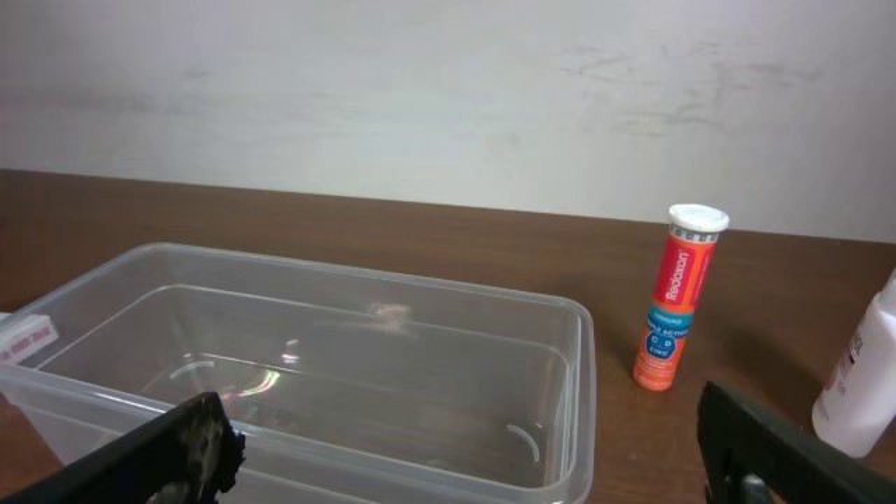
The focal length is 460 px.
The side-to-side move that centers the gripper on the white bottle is 24.3 cm right.
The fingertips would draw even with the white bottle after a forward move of 13.4 cm.
